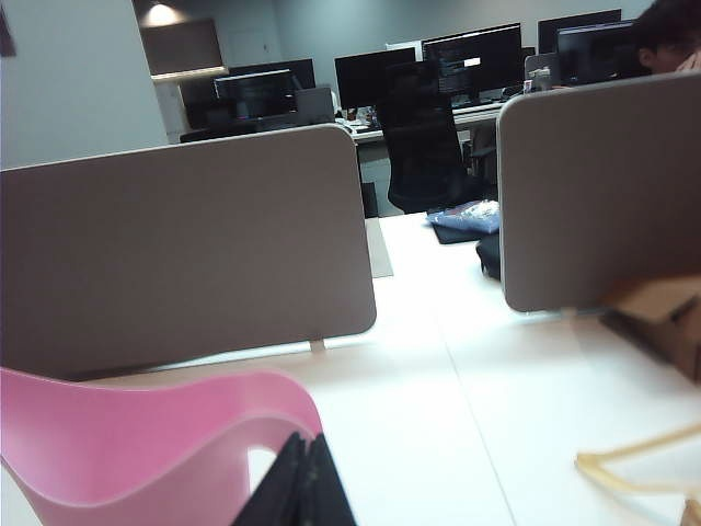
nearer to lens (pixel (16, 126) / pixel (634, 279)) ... pixel (634, 279)
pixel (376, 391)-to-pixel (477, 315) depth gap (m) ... 0.173
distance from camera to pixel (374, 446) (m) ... 0.589
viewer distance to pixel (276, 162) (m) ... 0.695
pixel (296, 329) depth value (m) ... 0.796
